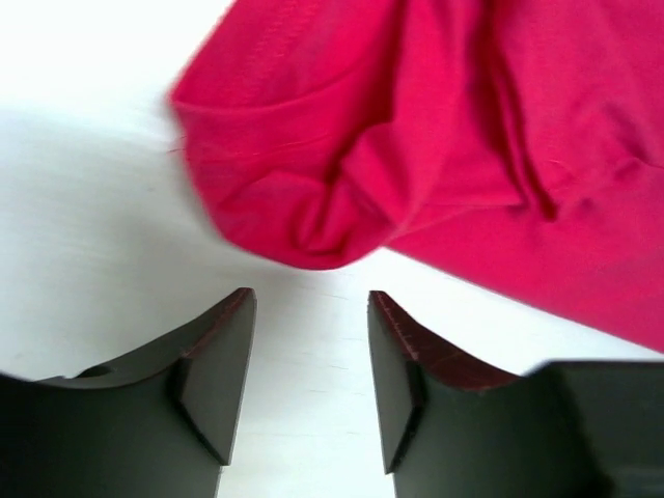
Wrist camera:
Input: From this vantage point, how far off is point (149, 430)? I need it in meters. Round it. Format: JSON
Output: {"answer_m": 0.06}
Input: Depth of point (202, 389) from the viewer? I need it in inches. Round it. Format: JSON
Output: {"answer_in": 4}
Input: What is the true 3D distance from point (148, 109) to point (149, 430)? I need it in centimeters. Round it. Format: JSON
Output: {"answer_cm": 12}
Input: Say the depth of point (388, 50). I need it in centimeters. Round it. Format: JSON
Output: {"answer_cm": 16}
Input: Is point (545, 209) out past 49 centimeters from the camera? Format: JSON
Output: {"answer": false}
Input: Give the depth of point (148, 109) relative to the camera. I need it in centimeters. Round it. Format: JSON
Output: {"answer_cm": 15}
